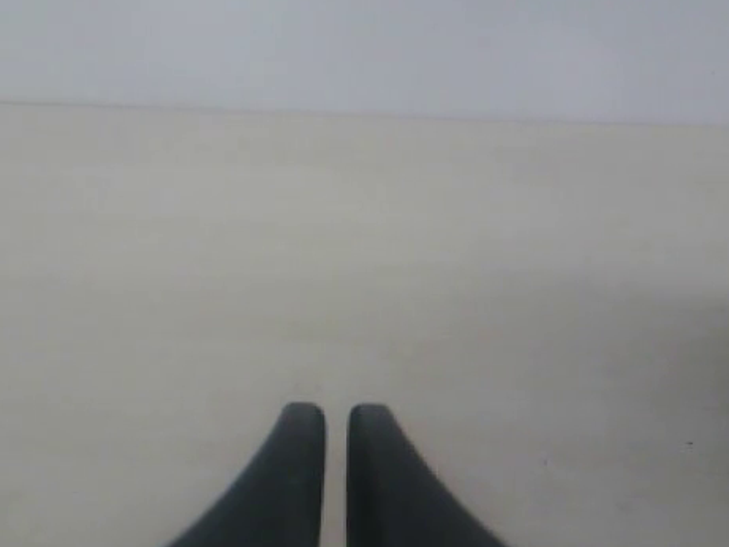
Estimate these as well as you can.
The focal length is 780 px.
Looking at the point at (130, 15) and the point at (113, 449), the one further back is the point at (130, 15).
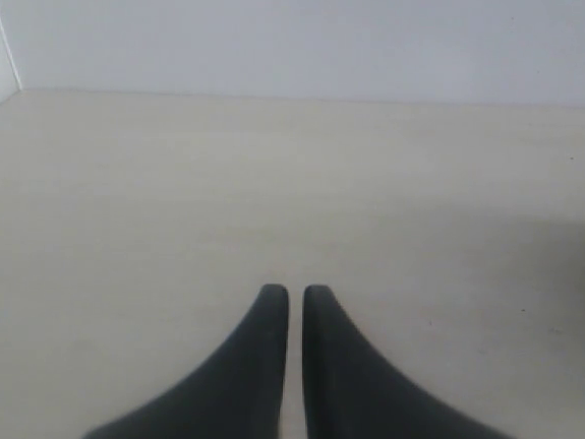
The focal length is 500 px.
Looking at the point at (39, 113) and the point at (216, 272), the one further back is the point at (39, 113).
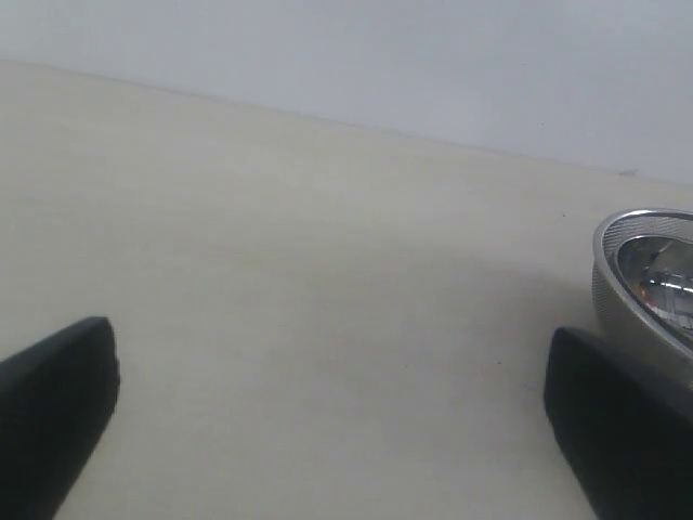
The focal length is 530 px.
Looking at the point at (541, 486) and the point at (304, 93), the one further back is the point at (304, 93).
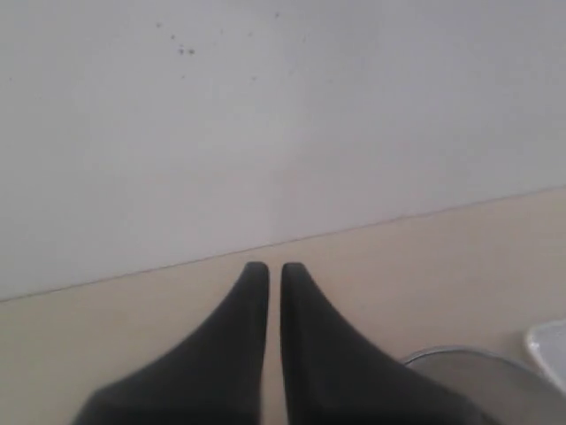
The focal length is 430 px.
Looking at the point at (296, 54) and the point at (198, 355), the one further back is the point at (296, 54).
